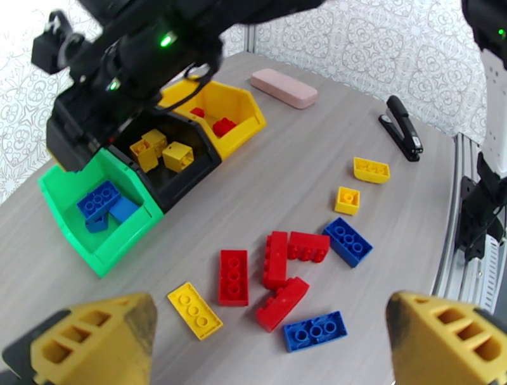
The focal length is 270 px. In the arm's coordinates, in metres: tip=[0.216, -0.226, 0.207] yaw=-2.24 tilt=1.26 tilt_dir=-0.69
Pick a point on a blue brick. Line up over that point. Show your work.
Blue brick: pixel (303, 334)
Where the gripper would land: (257, 362)
Gap right in the picture ≈ 0.048 m
Gap up in the picture ≈ 0.030 m
Picture right, in the arm's axes = (cos(yaw), sin(yaw)) = (cos(-2.24), sin(-2.24)) = (-0.620, -0.784)
Picture up, in the arm's axes = (-sin(yaw), cos(yaw)) = (0.784, -0.620)
Move = gap right * picture right + gap up * picture up = 0.048 * (-0.620, -0.784) + 0.030 * (0.784, -0.620) = (-0.006, -0.056) m
Target = tip + move = (0.216, -0.226) + (-0.006, -0.056) = (0.210, -0.282) m
Distance to move = sqrt((-0.006)^2 + (-0.056)^2) = 0.056 m
Already lined up (within 0.02 m)? 0.056 >= 0.02, so no
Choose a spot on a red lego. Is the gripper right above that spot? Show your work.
Red lego: pixel (270, 316)
Where the gripper would land: (257, 362)
Gap right in the picture ≈ 0.012 m
Gap up in the picture ≈ 0.048 m
Picture right, in the arm's axes = (cos(yaw), sin(yaw)) = (cos(-2.24), sin(-2.24)) = (-0.620, -0.784)
Picture up, in the arm's axes = (-sin(yaw), cos(yaw)) = (0.784, -0.620)
Move = gap right * picture right + gap up * picture up = 0.012 * (-0.620, -0.784) + 0.048 * (0.784, -0.620) = (0.030, -0.039) m
Target = tip + move = (0.216, -0.226) + (0.030, -0.039) = (0.246, -0.265) m
Distance to move = sqrt(0.030^2 + (-0.039)^2) = 0.049 m
Lined up (within 0.02 m)? 0.049 >= 0.02, so no
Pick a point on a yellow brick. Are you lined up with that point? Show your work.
Yellow brick: pixel (178, 154)
Where the gripper would land: (257, 362)
Gap right in the picture ≈ -0.126 m
Gap up in the picture ≈ 0.277 m
Picture right, in the arm's axes = (cos(yaw), sin(yaw)) = (cos(-2.24), sin(-2.24)) = (-0.620, -0.784)
Picture up, in the arm's axes = (-sin(yaw), cos(yaw)) = (0.784, -0.620)
Move = gap right * picture right + gap up * picture up = -0.126 * (-0.620, -0.784) + 0.277 * (0.784, -0.620) = (0.295, -0.073) m
Target = tip + move = (0.216, -0.226) + (0.295, -0.073) = (0.511, -0.299) m
Distance to move = sqrt(0.295^2 + (-0.073)^2) = 0.304 m
Lined up (within 0.02 m)? 0.304 >= 0.02, so no
